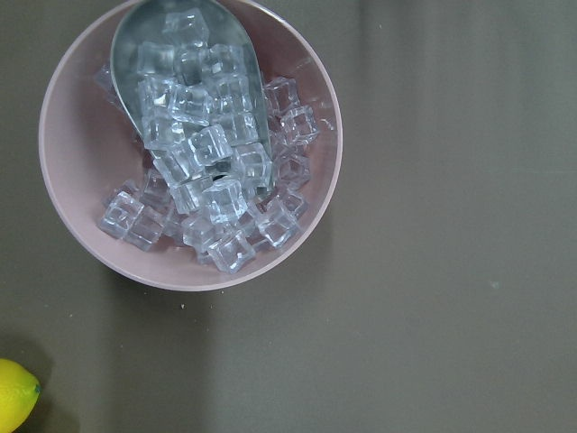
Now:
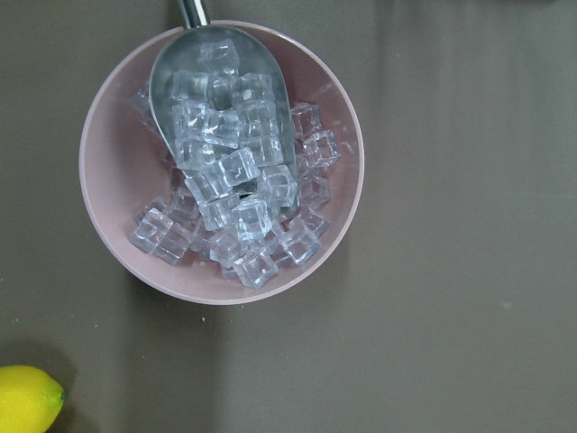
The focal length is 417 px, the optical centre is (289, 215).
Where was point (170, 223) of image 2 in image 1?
[141, 207]
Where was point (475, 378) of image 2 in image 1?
[462, 359]
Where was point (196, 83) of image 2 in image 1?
[163, 57]
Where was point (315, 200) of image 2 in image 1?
[295, 180]
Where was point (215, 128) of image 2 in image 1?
[182, 104]
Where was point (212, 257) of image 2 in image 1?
[186, 242]
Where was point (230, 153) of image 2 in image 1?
[199, 131]
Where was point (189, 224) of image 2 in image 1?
[162, 207]
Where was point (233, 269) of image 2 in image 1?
[207, 253]
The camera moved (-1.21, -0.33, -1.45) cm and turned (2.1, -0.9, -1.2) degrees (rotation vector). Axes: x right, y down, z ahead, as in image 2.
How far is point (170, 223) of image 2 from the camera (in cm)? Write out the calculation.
In image 1: (141, 207)
Lens distortion: small
With the camera's turn undone = (141, 207) rotated by (-2.1, 0.9, 1.2) degrees = (148, 219)
Shift in x = 148 - 170 = -22 px
Pixels from centre = 148 - 289 = -141 px
Depth = (focal length × move right - pixels from centre × move ahead) / shift = (417 × (-1.21) - (-141) × (-1.45)) / (-22) = (-504.57 - 204.45) / (-22) = -709.02 / (-22) = 32.2 cm
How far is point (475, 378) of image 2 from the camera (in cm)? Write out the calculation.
In image 1: (462, 359)
Lens distortion: small
With the camera's turn undone = (462, 359) rotated by (-2.1, 0.9, 1.2) degrees = (469, 381)
Shift in x = 469 - 475 = -6 px, too small to triangulate
Depth ≈ 38.1 cm
